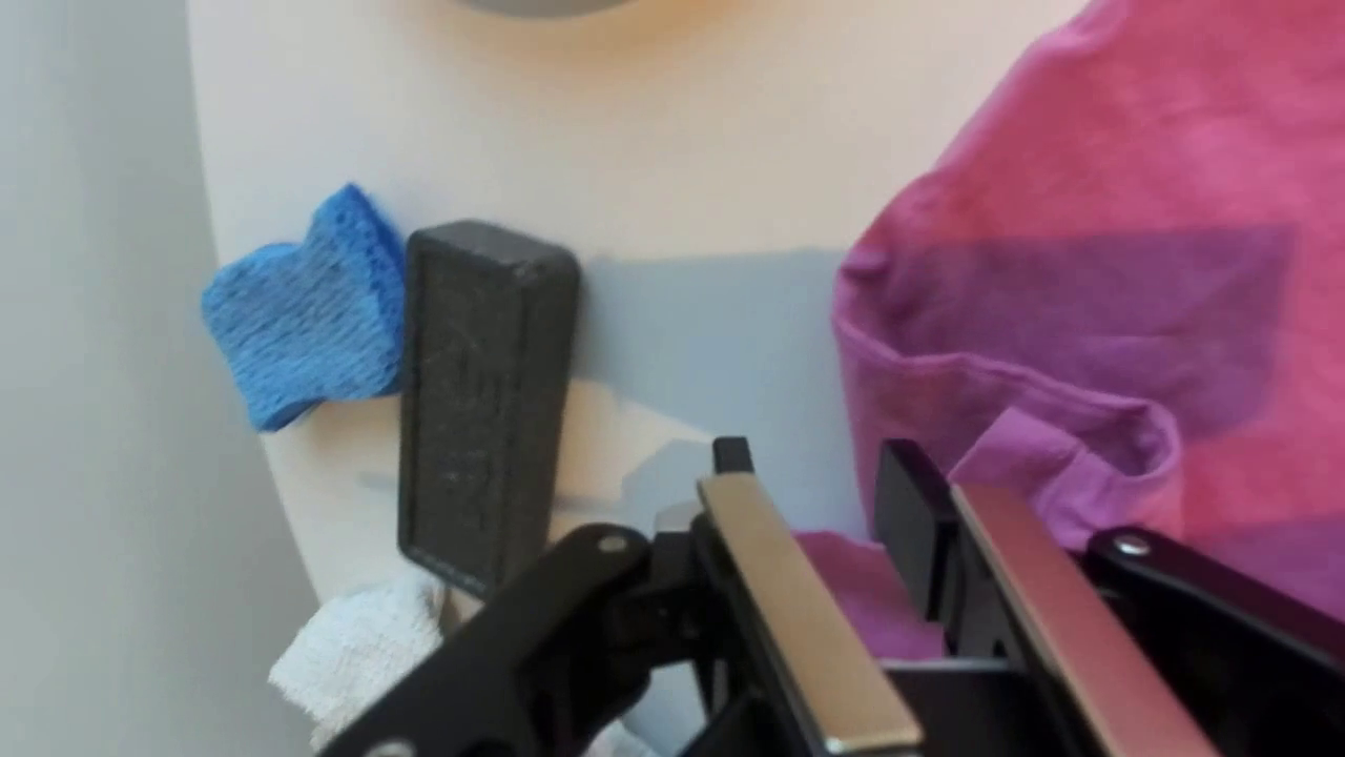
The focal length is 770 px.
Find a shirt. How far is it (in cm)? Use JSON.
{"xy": [1145, 211], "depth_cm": 16.4}
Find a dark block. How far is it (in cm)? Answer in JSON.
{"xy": [478, 410], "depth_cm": 25.1}
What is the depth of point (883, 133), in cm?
19.2
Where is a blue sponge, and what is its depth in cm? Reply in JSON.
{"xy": [310, 316], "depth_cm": 29.3}
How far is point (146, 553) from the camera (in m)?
0.50
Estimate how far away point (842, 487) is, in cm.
22.6
